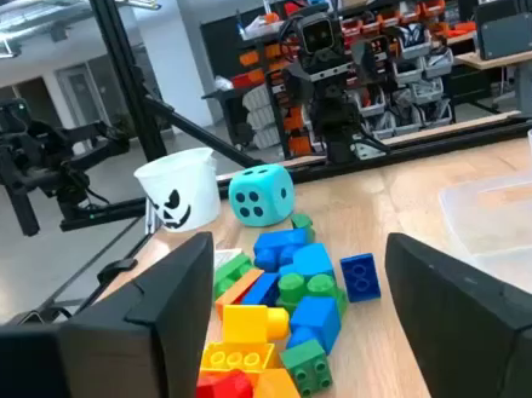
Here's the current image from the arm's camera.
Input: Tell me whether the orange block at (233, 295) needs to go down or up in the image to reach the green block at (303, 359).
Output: down
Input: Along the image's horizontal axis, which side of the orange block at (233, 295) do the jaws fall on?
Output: right
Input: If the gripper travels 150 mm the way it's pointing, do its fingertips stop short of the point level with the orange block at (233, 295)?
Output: yes
